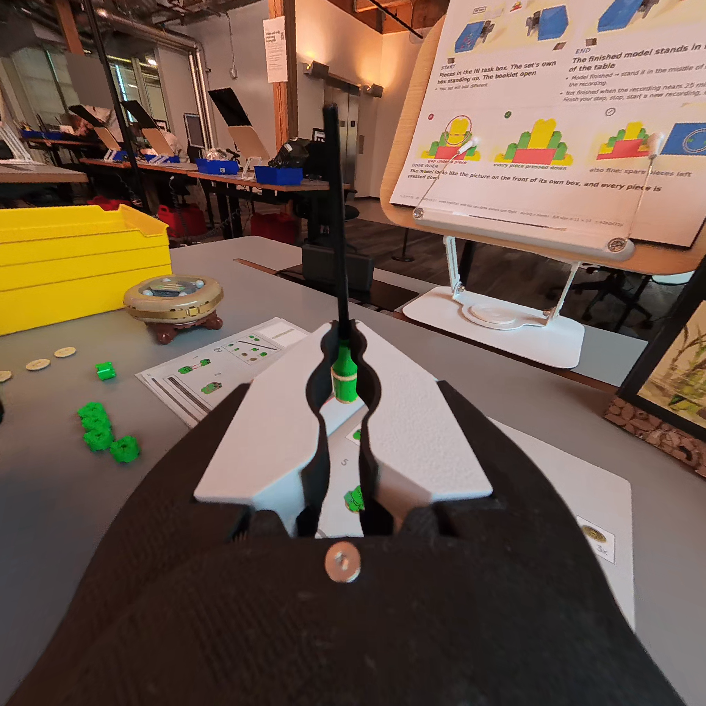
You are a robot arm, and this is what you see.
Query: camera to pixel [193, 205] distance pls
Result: 360.1 cm
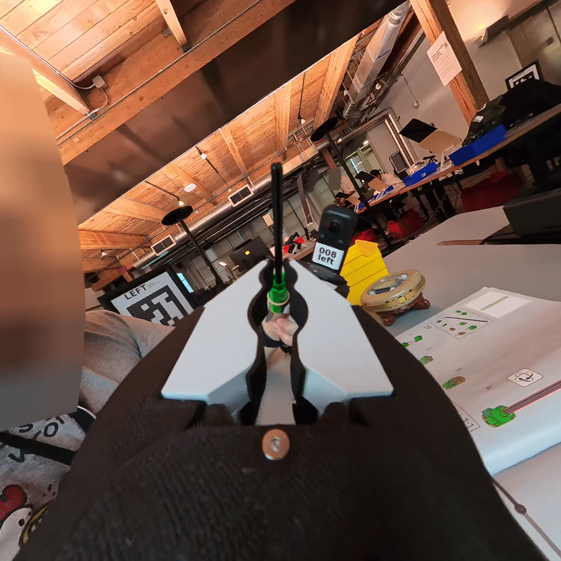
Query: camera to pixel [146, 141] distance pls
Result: 268.4 cm
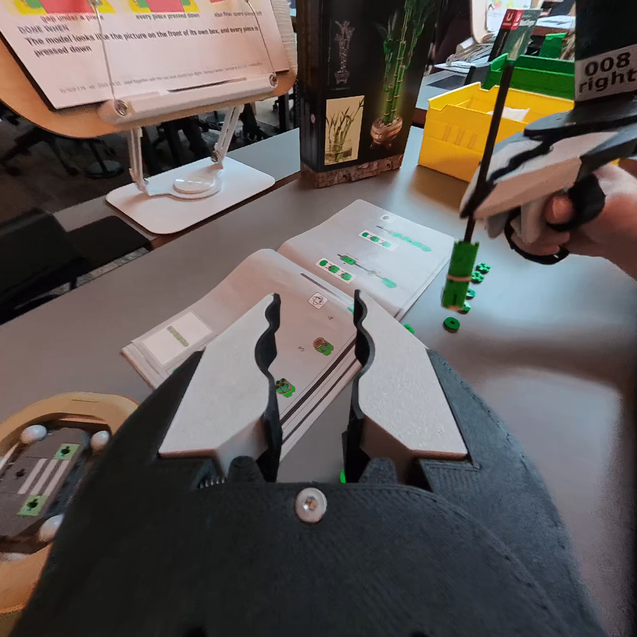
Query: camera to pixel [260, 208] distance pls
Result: 41.0 cm
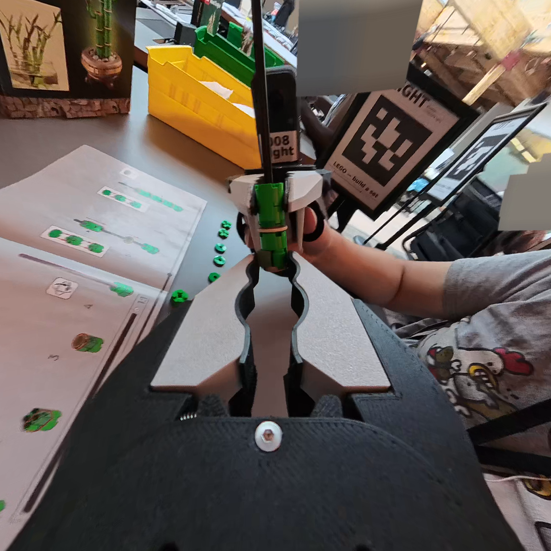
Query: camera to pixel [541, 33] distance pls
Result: 419.5 cm
